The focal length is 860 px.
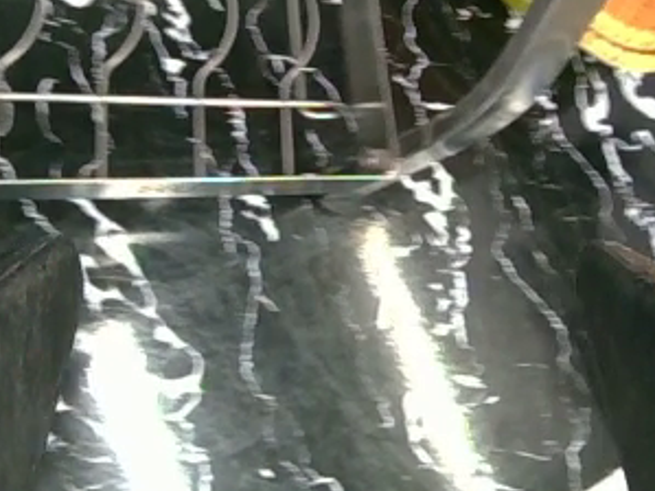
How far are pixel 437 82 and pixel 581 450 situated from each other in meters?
0.205

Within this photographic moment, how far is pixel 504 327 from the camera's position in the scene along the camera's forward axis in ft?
1.450

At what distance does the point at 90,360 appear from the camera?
0.355 meters

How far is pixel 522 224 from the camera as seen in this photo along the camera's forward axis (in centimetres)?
45.6

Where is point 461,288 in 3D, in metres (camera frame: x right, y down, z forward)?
(0.067, 0.021, 0.434)

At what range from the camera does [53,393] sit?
0.446ft

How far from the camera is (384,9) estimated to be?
439 millimetres

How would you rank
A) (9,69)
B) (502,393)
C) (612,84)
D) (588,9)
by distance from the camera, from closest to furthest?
(588,9) < (9,69) < (502,393) < (612,84)

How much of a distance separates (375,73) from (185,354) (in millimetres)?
169

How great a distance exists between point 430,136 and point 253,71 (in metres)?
0.120

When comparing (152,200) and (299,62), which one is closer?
(152,200)

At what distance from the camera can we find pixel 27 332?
125 millimetres

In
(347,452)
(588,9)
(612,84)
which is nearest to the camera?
(588,9)

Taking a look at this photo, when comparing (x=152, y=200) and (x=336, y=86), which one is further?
(x=336, y=86)

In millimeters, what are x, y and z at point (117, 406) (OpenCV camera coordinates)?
(-85, 64, 357)

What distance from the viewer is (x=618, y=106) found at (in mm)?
498

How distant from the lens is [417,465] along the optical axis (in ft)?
1.344

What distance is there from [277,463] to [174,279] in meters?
0.091

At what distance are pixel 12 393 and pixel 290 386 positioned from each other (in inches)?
10.78

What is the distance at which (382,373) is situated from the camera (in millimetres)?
409

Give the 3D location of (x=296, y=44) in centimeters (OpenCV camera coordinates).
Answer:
(-1.5, -9.9, 41.5)

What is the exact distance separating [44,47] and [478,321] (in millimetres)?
244

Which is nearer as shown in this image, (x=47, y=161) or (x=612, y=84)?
(x=47, y=161)
